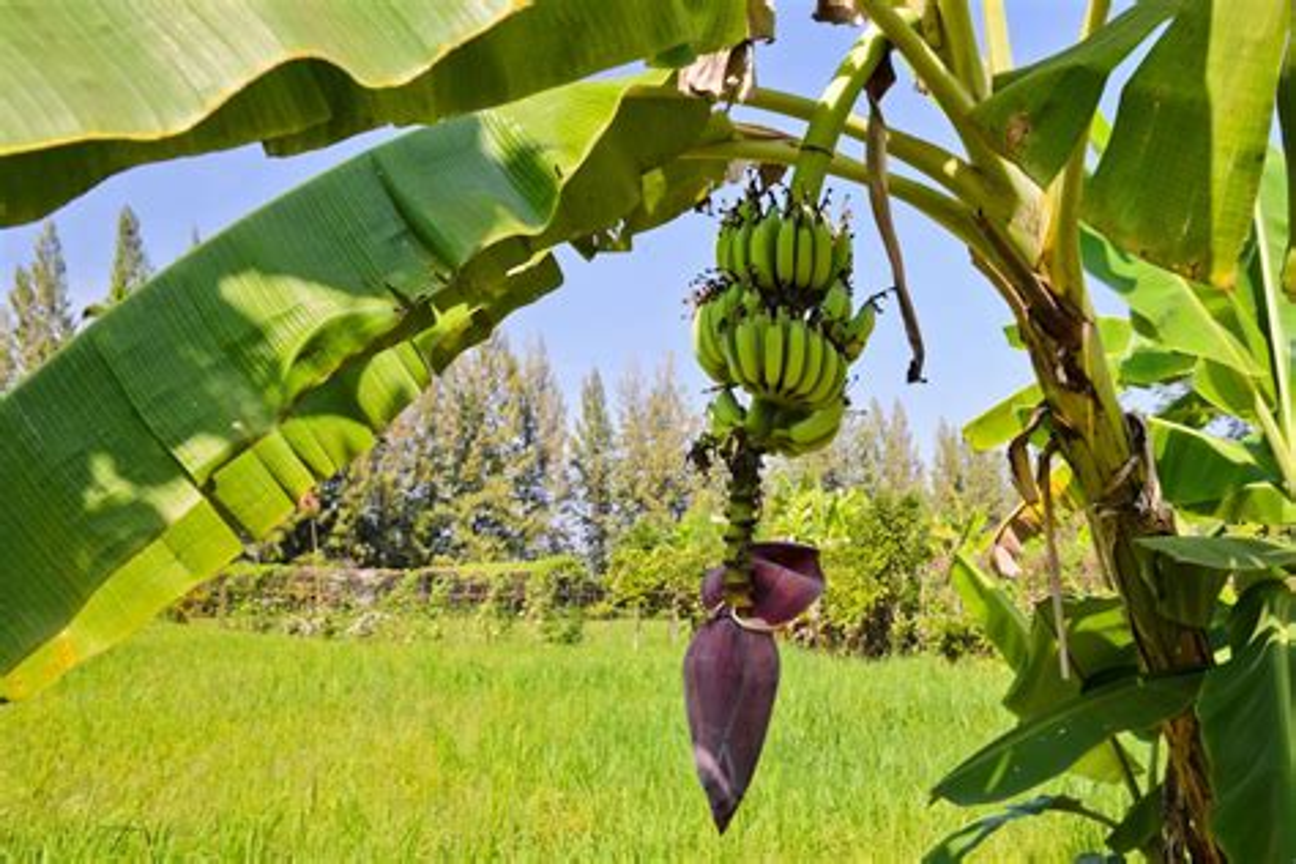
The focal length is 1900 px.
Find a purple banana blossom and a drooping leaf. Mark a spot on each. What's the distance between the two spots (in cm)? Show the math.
Purple banana blossom: at (742, 671), depth ≈ 262.4 cm
Drooping leaf: at (1064, 736), depth ≈ 333.1 cm
Gap in the image plane ≈ 63.3 cm
Depth gap = 333.1 - 262.4 = 70.7 cm
Total distance = √(gap in the image plane² + depth gap²) = √(63.3² + 70.7²) = 94.9 cm
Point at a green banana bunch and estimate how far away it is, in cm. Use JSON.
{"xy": [780, 324], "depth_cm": 277.8}
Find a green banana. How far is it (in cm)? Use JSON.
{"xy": [772, 354], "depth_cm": 274.7}
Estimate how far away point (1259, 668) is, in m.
3.18
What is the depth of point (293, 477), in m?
3.37
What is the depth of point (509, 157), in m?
3.12
